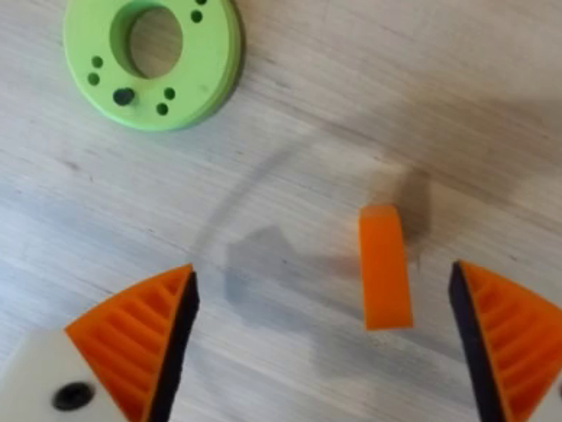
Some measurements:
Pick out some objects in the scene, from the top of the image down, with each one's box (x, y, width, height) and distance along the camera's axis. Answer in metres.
green plastic ring: [64, 0, 178, 131]; 0.262 m
orange rectangular block: [359, 204, 54, 127]; 0.214 m

